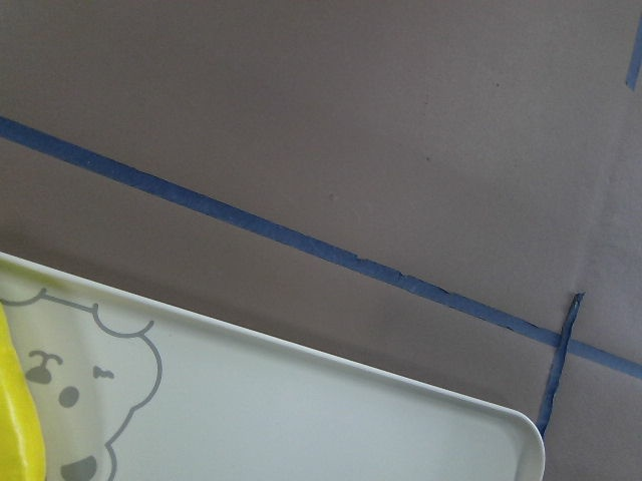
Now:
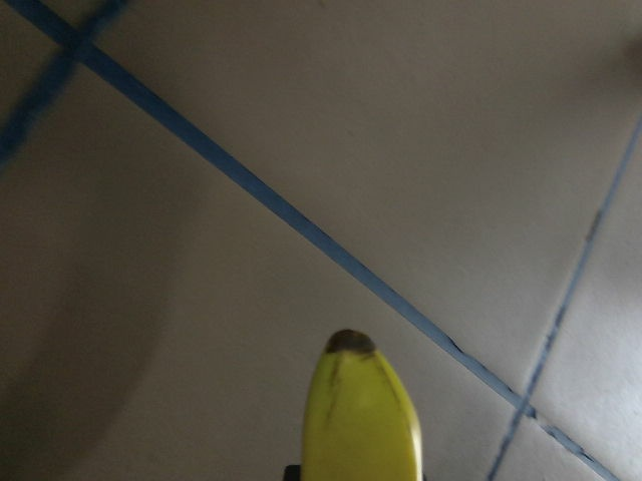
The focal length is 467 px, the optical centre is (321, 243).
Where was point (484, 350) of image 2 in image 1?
out of view
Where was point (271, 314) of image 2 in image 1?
out of view
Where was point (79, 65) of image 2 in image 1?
[566, 355]
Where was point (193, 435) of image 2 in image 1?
out of view
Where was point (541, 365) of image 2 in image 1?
out of view
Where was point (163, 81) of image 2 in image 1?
[603, 341]
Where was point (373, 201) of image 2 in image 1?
out of view
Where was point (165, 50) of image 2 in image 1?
[600, 322]
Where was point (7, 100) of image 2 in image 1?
[542, 394]
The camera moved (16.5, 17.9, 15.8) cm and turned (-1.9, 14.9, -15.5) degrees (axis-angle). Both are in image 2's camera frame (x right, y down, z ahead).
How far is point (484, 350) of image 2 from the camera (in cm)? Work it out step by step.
Same point in image 1: out of view, so can't triangulate
Depth by eye ≈ 37.1 cm
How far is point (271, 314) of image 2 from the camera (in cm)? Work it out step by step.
Same point in image 1: out of view, so can't triangulate
Depth by eye ≈ 26.9 cm
